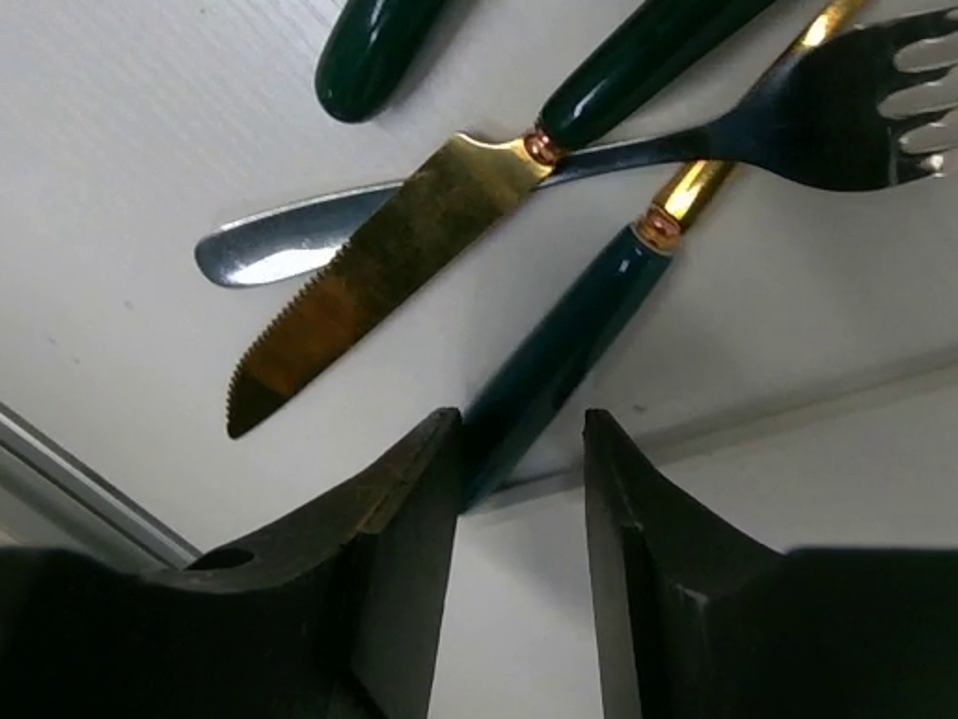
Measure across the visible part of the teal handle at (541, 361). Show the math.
True span ≈ 1.3 cm
Edge pixels: (521, 345), (574, 388)
Apparent span = sqrt((574 - 521)^2 + (388 - 345)^2) = 68 px
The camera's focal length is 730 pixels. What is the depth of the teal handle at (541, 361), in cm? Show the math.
Distance = focal length * true span / apparent span = 730 * 1.3 / 68 = 14.0 cm
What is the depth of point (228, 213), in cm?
14.5
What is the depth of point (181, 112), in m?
0.135
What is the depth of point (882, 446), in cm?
14.5
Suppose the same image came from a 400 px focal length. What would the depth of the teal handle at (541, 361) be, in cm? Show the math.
Distance = focal length * true span / apparent span = 400 * 1.3 / 68 = 7.6 cm
